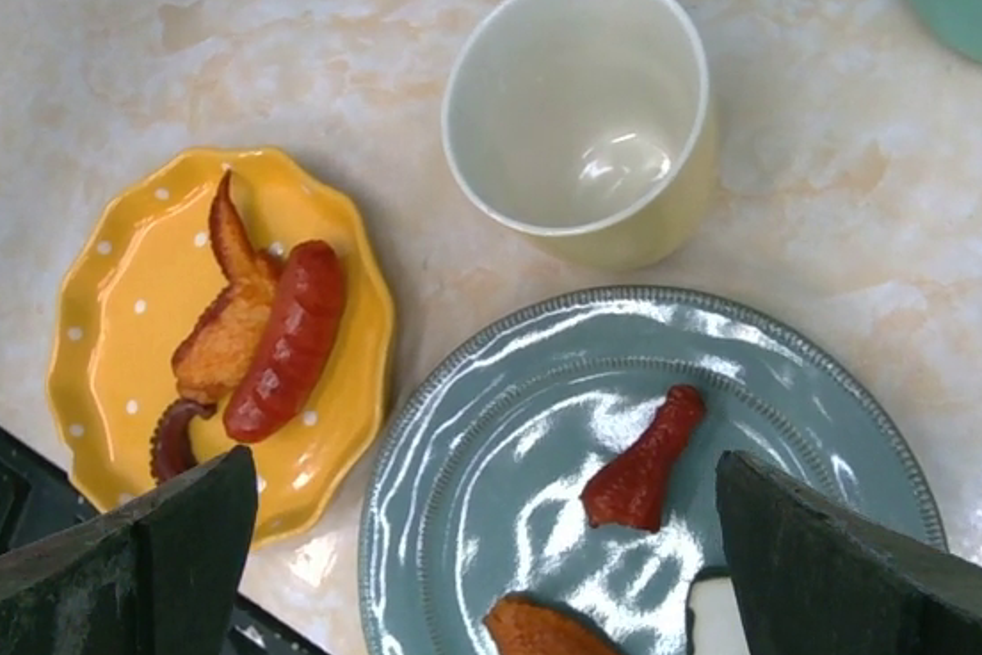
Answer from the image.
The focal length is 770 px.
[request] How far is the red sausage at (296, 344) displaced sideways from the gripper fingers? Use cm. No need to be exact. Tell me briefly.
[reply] Close to 8cm left.
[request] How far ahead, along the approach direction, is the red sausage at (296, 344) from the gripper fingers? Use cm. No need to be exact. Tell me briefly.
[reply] Approx. 14cm.
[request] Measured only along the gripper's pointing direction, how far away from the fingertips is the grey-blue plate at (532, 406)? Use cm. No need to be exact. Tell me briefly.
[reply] 11cm in the pointing direction.
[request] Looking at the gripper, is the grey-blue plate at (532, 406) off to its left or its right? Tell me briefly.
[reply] Pretty sure it's right.
